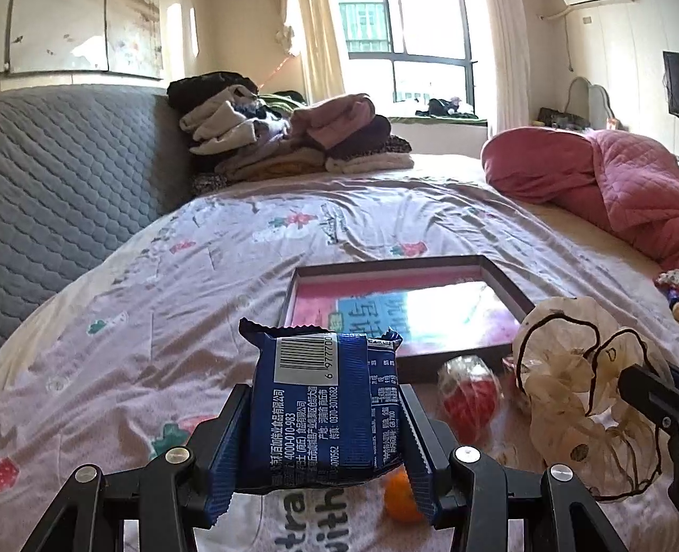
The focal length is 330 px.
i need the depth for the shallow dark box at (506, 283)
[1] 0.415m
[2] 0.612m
[1]
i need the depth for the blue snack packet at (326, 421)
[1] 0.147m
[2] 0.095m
[2]
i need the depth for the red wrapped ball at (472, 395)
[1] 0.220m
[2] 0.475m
[1]
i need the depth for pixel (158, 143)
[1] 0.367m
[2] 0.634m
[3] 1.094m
[3]
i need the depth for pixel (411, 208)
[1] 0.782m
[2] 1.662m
[1]
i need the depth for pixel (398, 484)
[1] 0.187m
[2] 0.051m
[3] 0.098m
[1]
